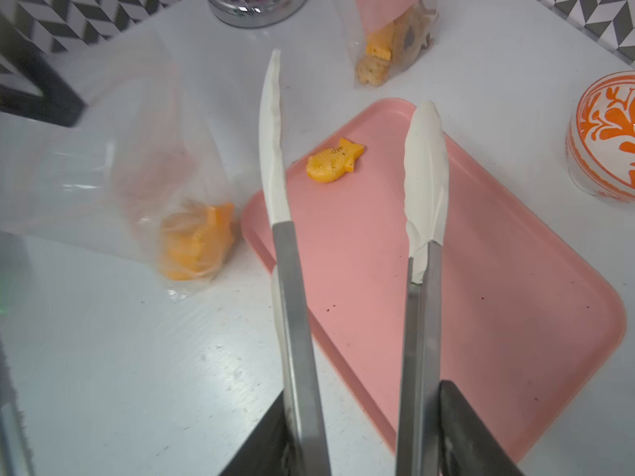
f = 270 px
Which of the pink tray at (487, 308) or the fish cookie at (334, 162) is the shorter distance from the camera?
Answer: the pink tray
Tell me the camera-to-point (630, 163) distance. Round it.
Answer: 21 cm
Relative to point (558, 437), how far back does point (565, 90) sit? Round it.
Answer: 11 cm
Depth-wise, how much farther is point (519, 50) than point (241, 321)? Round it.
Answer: 7 cm
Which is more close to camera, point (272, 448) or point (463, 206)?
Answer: point (272, 448)
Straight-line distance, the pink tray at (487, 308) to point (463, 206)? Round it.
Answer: 10 cm
